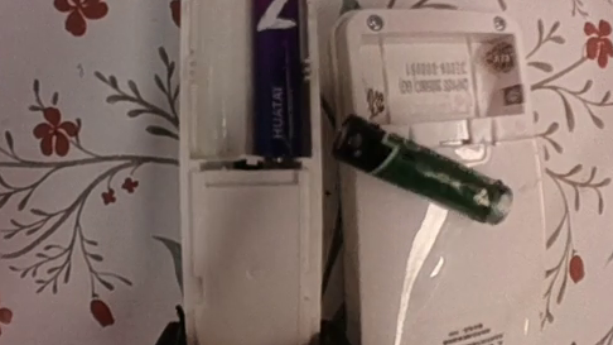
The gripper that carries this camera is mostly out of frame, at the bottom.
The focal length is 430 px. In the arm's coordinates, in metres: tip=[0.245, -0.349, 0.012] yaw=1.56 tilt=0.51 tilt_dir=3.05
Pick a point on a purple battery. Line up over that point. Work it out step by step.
Purple battery: at (276, 18)
Going straight down, the gripper lands at: (253, 341)
Offset right in the picture ≈ 0.005 m
Offset up in the picture ≈ 0.073 m
Picture right, in the arm's axes = (cos(yaw), sin(yaw)) = (cos(1.56), sin(1.56)) = (0.011, 1.000)
Picture up, in the arm's axes = (-sin(yaw), cos(yaw)) = (-1.000, 0.011)
Move = offset right × picture right + offset up × picture up = 0.005 × (0.011, 1.000) + 0.073 × (-1.000, 0.011) = (-0.073, 0.006) m
Target = tip + move = (0.245, -0.349) + (-0.073, 0.006) = (0.172, -0.343) m
Length of the move = √((-0.073)² + 0.006²) = 0.073 m
Lined up to begin with (within 0.02 m)? 0.073 ≥ 0.02, so no
